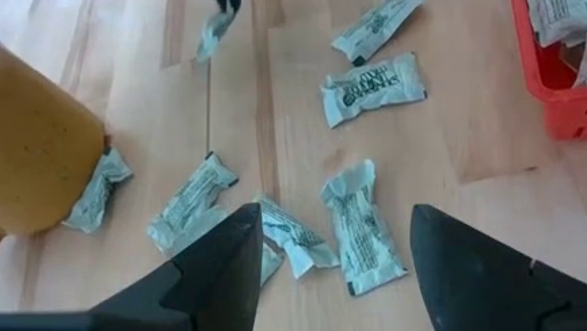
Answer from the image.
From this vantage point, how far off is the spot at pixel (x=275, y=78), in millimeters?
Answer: 272 millimeters.
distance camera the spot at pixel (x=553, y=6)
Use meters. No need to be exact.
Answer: 0.18 meters.
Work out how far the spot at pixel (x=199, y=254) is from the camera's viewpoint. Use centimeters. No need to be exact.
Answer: 8 centimeters.
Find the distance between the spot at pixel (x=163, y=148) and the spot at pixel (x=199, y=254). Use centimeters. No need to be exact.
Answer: 22 centimeters.
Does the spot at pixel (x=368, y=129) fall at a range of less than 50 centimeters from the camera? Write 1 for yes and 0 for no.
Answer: 1
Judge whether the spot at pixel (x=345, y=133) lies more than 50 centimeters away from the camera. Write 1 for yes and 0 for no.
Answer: 0
